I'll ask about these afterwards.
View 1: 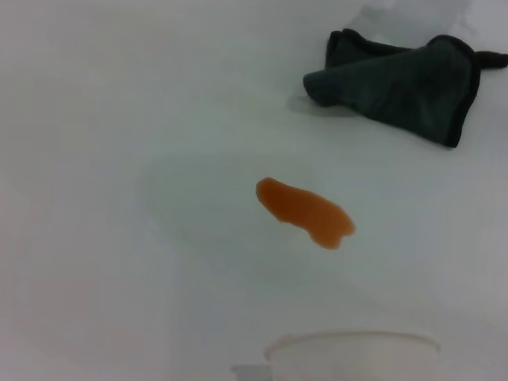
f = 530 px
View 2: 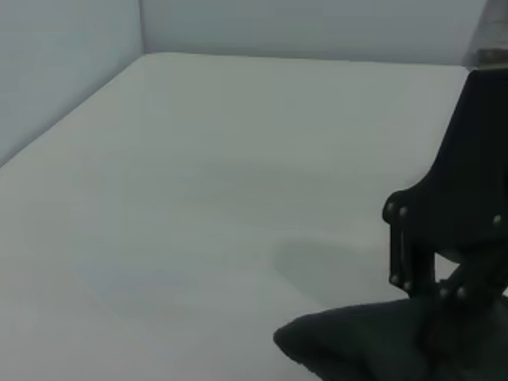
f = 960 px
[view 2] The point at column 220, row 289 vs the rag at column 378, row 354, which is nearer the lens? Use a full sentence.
Of the point at column 220, row 289 and the rag at column 378, row 354, the one in front from the camera's view is the rag at column 378, row 354.
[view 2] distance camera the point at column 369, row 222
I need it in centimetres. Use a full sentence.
The point at column 369, row 222 has a depth from the camera of 67.2 centimeters.
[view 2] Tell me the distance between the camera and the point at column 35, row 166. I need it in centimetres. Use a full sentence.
From the lens, the point at column 35, row 166 is about 76.8 centimeters away.
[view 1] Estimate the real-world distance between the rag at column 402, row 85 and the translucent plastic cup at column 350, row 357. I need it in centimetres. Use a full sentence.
The actual distance between the rag at column 402, row 85 and the translucent plastic cup at column 350, row 357 is close to 19.2 centimeters.
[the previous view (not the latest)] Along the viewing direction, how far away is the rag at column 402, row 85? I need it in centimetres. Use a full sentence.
The rag at column 402, row 85 lies at roughly 36.1 centimeters from the camera.
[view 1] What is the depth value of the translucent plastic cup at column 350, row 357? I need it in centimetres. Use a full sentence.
The estimated depth of the translucent plastic cup at column 350, row 357 from the camera is 25.9 centimeters.
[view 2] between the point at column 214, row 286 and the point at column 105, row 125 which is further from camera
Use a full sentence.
Comparing the point at column 105, row 125 and the point at column 214, row 286, the more distant object is the point at column 105, row 125.
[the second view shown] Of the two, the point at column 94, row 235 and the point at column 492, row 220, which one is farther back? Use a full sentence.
Out of the point at column 94, row 235 and the point at column 492, row 220, the one further from the camera is the point at column 94, row 235.
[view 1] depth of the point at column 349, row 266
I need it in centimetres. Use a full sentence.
Relative to the camera, the point at column 349, row 266 sits at a depth of 29.4 centimeters.
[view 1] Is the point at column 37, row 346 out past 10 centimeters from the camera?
yes
